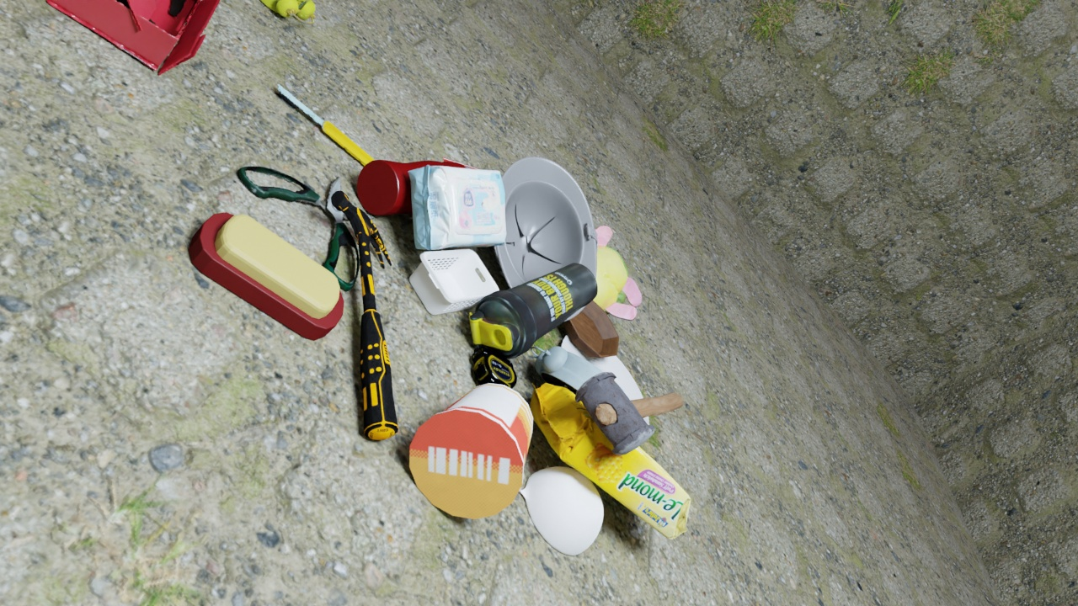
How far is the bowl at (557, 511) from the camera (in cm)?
97.2
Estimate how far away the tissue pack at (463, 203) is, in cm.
109.3
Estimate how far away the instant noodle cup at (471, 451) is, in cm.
86.6
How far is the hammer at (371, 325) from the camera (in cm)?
90.3
